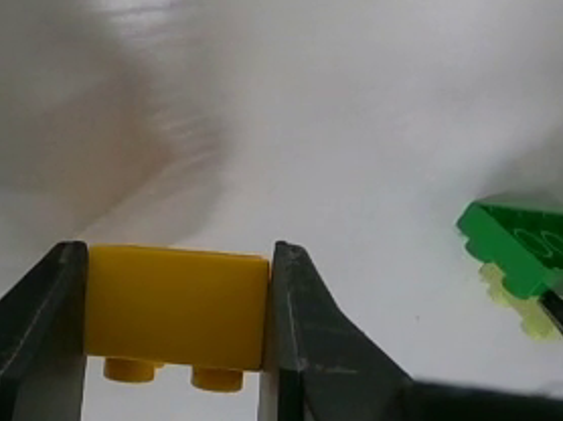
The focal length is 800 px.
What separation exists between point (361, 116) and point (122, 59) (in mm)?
68

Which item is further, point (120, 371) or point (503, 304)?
point (503, 304)

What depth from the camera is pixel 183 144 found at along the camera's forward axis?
16.6 centimetres

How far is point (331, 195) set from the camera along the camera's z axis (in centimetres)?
20.5

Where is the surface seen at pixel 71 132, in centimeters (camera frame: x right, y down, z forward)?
(-4.0, -1.5, 14.8)

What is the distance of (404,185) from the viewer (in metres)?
0.220

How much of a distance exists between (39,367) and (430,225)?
0.553 ft

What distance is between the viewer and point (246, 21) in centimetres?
15.4

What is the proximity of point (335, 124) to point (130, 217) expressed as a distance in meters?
0.053

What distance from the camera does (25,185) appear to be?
0.493ft

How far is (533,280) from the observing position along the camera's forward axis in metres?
0.233

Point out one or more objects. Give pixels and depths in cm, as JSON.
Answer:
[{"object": "orange-yellow brick", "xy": [179, 304], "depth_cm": 13.6}]

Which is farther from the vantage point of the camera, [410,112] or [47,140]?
[410,112]

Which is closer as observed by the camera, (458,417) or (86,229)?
(458,417)

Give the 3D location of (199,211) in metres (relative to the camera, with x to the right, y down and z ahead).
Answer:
(-0.019, 0.000, 0.183)

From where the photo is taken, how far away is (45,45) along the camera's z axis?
133mm

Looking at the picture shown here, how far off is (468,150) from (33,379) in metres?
0.165

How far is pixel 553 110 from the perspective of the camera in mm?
236
